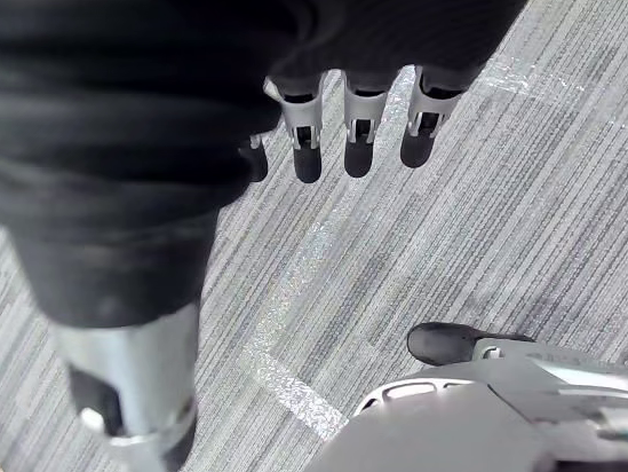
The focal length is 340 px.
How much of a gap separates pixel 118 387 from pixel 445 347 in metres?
0.544

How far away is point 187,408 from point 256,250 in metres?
0.614

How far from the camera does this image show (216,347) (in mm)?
686

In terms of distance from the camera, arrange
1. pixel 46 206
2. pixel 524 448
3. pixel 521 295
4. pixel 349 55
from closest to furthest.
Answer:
1. pixel 46 206
2. pixel 349 55
3. pixel 524 448
4. pixel 521 295

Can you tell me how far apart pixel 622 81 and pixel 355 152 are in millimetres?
606

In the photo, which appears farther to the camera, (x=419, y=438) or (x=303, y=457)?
(x=303, y=457)

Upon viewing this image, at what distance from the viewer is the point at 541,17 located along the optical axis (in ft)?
1.918

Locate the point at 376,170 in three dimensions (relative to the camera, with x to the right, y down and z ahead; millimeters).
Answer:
(114, -120, 635)

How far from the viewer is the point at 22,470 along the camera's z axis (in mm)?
781

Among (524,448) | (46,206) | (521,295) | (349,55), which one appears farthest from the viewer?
(521,295)

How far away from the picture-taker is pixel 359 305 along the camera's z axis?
61.5cm

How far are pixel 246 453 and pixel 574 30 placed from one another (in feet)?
2.992

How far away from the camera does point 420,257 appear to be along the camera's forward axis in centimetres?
59.7

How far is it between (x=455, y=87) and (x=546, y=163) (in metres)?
0.542

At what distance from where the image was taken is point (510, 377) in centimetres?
18.7

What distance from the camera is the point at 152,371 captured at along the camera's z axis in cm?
6.9

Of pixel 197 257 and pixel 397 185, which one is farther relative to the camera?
pixel 397 185

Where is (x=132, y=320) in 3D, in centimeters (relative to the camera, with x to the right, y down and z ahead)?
(-3.4, 1.6, 6.2)

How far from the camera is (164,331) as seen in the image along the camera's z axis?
0.221 feet

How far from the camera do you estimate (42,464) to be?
76.6 centimetres

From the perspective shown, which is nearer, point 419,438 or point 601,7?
point 419,438

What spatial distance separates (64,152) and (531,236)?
0.629 m

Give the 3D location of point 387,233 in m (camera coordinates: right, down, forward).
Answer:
(0.128, -0.005, 0.617)
